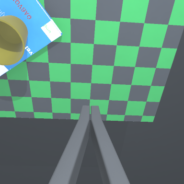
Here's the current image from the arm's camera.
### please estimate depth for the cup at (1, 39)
1.3 feet.

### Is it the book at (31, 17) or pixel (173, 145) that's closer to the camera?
The book at (31, 17).

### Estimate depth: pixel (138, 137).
5.1 feet.

